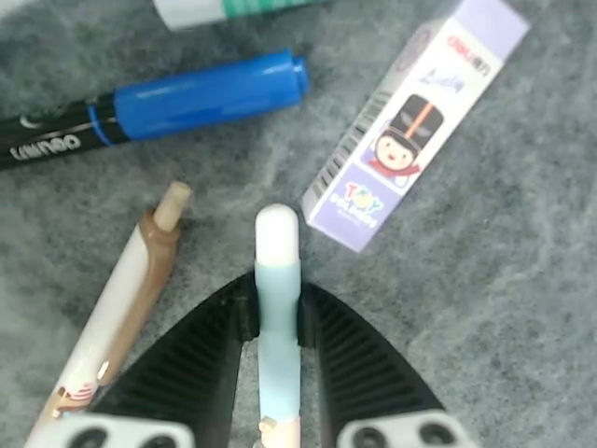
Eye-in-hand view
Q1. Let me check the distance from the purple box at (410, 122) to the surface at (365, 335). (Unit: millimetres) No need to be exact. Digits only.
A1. 52

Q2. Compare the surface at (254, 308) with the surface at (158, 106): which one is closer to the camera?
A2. surface at (158, 106)

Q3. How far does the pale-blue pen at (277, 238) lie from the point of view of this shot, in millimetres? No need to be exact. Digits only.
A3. 110

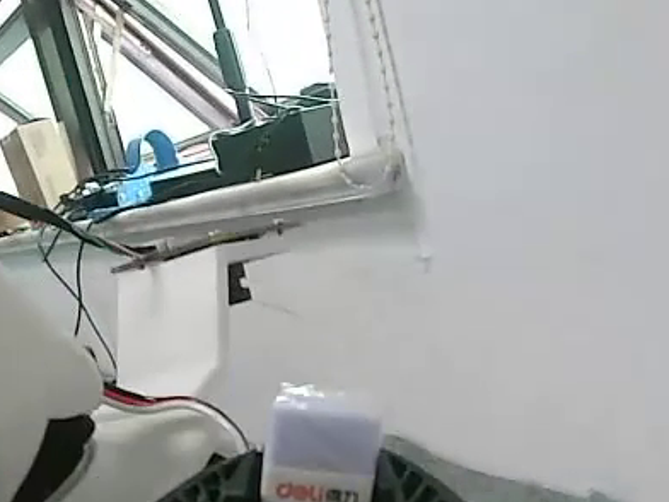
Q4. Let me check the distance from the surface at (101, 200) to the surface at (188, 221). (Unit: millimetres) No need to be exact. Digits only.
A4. 245

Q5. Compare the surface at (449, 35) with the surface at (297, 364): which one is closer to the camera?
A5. surface at (449, 35)

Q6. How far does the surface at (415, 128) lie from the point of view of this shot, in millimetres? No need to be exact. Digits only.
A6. 584

